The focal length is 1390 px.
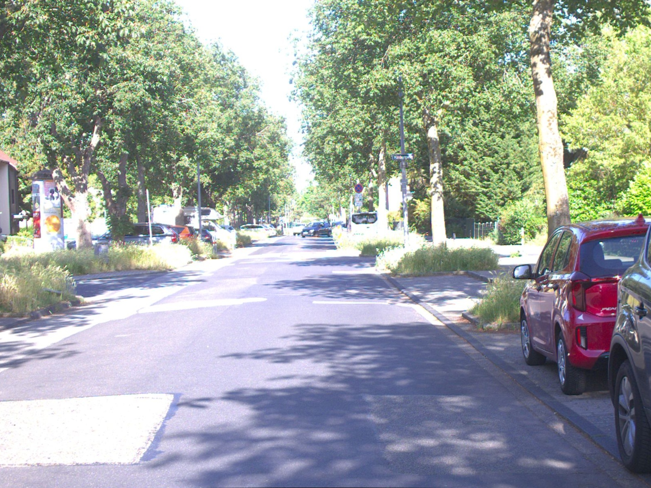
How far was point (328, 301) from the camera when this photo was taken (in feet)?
86.2

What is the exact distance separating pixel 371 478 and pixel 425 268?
2858 cm

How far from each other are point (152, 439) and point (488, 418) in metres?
2.70

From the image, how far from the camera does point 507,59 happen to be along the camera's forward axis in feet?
132

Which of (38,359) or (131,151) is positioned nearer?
(38,359)

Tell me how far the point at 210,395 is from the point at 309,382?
1.37 m

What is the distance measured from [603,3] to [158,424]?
1461 centimetres

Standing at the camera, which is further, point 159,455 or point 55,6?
point 55,6

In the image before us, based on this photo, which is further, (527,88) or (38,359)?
(527,88)

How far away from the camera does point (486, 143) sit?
7609 cm

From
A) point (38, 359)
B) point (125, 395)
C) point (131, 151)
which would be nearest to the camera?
point (125, 395)

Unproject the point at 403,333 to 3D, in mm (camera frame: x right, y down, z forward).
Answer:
(1054, 1202, 18803)

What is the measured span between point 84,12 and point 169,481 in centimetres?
1867

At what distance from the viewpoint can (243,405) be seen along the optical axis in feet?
38.0

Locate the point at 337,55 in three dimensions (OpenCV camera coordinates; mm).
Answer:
(331, -5177, 38505)

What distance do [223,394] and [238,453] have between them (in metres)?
3.17

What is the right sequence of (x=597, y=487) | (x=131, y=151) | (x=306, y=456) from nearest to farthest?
1. (x=597, y=487)
2. (x=306, y=456)
3. (x=131, y=151)

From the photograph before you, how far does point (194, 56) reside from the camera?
56.1 meters

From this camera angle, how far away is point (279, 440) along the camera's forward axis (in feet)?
31.7

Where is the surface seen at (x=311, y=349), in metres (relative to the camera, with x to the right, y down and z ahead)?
(-0.17, 1.25, 16.59)

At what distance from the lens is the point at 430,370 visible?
14.3 metres

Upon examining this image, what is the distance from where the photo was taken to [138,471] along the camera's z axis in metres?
8.50

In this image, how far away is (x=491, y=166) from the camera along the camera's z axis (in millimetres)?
76089
